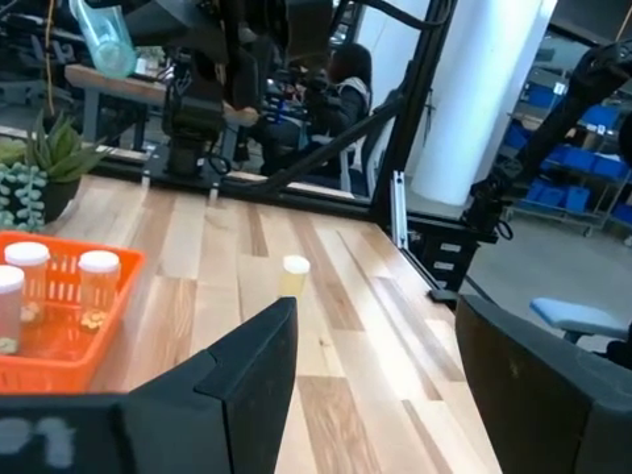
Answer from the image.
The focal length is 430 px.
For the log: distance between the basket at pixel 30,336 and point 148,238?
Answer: about 21.2cm
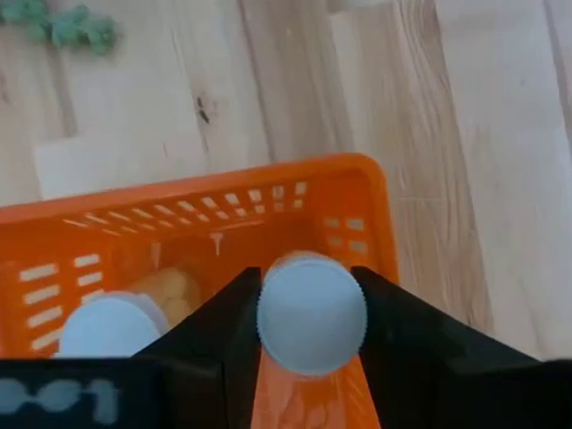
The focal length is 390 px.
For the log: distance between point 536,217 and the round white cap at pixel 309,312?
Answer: about 12.6cm
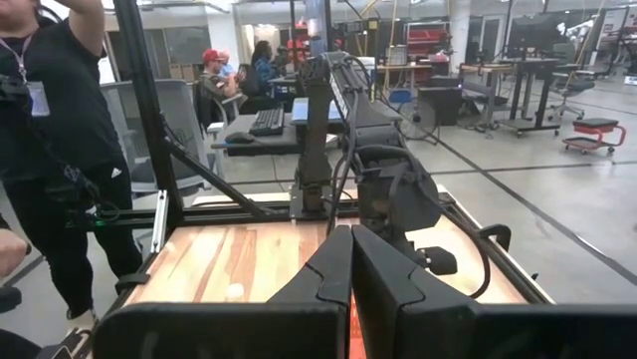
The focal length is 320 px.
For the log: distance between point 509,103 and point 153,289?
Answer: about 521.7cm
